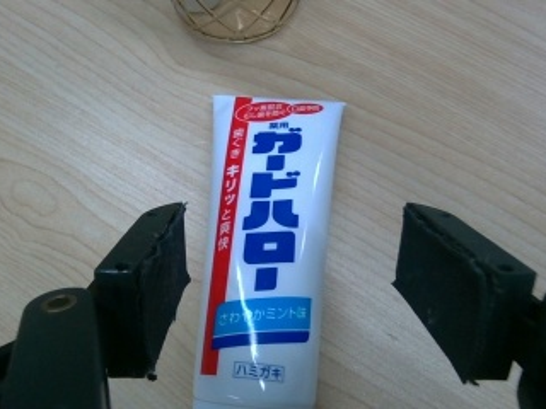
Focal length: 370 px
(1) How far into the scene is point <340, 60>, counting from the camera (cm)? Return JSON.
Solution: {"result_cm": 19}
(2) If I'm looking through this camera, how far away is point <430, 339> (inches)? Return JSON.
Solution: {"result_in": 6}
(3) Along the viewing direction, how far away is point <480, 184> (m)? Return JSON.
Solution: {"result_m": 0.17}
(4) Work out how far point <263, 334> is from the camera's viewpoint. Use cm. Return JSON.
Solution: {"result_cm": 12}
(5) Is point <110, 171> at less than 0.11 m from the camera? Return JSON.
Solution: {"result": false}
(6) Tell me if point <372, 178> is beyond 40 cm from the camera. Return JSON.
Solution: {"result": false}
